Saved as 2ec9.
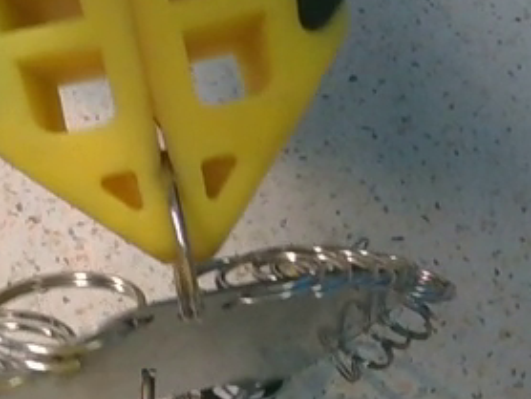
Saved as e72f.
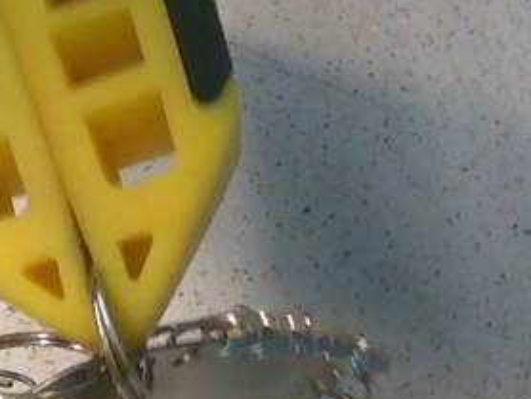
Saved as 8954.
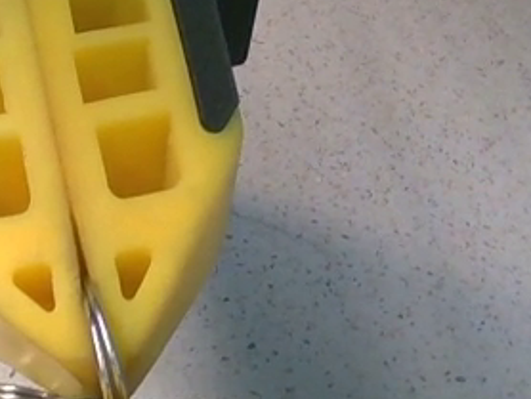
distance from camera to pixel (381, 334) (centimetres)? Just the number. 39.4
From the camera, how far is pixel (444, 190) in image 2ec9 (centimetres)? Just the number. 29.6
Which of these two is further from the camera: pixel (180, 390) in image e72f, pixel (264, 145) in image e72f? pixel (264, 145) in image e72f
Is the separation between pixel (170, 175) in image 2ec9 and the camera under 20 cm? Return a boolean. True
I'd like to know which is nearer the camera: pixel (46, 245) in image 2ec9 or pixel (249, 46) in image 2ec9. pixel (249, 46) in image 2ec9
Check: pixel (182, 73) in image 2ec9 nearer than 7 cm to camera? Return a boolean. False
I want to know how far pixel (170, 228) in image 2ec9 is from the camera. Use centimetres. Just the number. 9.7
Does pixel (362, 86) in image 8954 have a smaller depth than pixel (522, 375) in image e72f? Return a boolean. False
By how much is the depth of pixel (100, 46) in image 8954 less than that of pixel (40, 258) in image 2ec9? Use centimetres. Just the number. 15.4
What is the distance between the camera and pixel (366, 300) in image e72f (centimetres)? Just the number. 34.1
